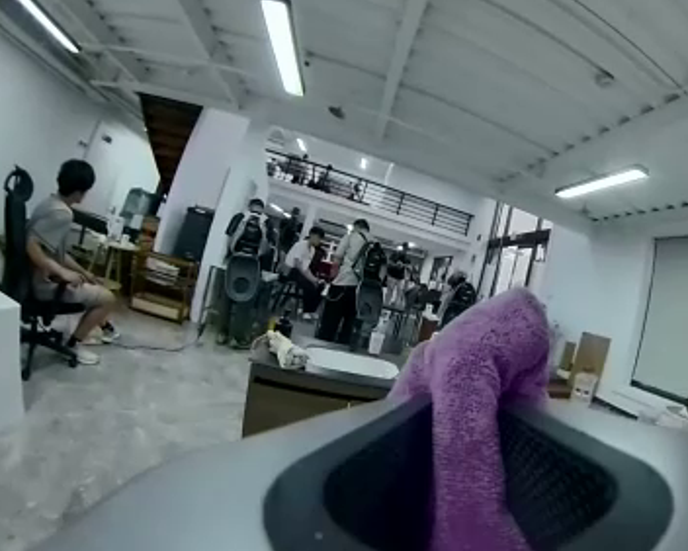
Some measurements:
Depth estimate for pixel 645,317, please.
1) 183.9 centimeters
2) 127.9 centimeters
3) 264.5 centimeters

3

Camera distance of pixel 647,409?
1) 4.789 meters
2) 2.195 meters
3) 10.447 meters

2

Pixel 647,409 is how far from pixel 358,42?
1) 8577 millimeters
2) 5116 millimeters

2

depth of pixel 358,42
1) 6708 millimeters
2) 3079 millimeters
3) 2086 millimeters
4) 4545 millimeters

3

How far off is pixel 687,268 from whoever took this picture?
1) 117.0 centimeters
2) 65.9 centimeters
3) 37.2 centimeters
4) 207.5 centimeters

4

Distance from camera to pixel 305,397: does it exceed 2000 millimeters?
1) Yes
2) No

2

